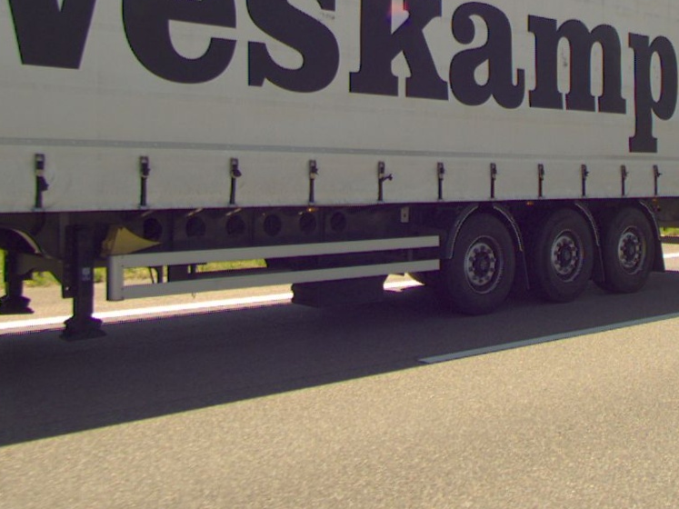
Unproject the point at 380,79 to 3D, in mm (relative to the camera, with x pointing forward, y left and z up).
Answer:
(8402, -391, 1587)

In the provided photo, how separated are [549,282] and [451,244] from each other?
5.46 ft

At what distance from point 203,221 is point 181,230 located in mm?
659

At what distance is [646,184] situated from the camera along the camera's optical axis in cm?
1111

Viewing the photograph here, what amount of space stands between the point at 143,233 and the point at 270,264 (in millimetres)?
1495

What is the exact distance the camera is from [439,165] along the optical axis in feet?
29.3

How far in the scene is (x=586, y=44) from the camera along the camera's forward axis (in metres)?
10.2

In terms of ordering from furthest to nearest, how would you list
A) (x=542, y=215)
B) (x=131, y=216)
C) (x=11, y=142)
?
(x=542, y=215) > (x=131, y=216) > (x=11, y=142)

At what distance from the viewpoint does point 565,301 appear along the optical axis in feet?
33.9

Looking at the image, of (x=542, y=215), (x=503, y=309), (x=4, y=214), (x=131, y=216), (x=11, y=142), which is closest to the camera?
(x=11, y=142)

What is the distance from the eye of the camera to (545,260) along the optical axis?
10344mm

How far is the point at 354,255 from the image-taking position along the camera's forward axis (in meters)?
8.61

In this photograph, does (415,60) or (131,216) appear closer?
(131,216)

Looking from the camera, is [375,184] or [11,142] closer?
[11,142]

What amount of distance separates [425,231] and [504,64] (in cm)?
194

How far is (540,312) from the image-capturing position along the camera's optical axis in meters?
9.46

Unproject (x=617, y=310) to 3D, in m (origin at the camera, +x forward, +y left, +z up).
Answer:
(9.55, -2.97, -0.57)

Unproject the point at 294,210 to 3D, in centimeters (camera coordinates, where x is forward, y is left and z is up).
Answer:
(836, 41, 39)

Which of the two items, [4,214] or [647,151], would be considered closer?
[4,214]

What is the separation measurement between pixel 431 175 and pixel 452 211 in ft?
3.56

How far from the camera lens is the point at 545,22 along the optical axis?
9820 mm

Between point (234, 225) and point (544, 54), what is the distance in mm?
4010

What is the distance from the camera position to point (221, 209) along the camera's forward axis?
796 centimetres
